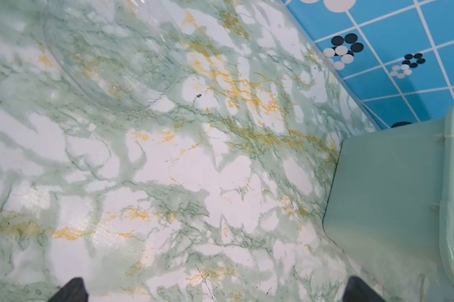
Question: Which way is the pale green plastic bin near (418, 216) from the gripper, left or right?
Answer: right

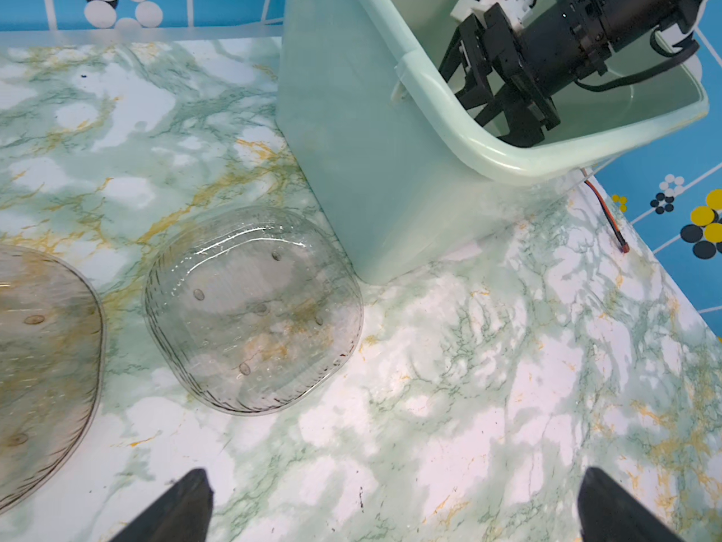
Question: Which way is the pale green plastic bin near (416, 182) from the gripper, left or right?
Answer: right

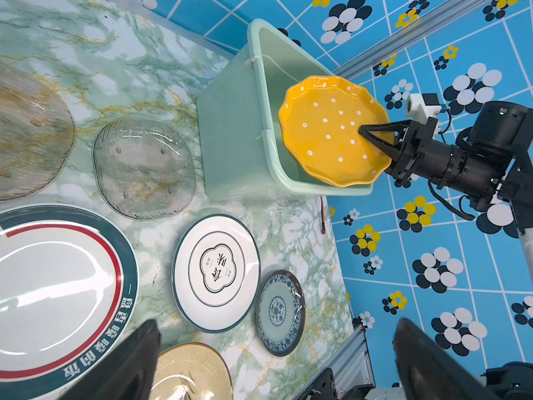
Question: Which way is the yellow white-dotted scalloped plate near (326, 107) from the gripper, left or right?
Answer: right

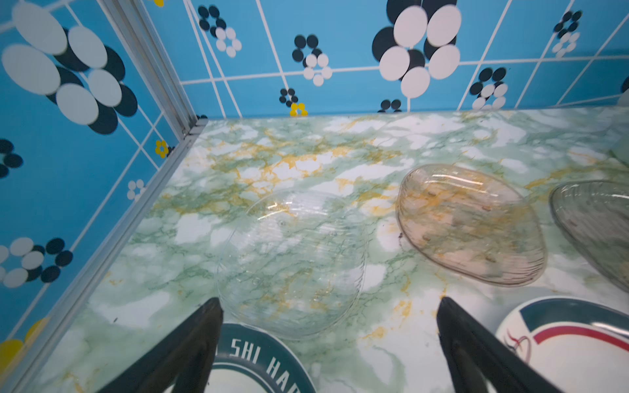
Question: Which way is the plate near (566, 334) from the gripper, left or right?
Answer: right

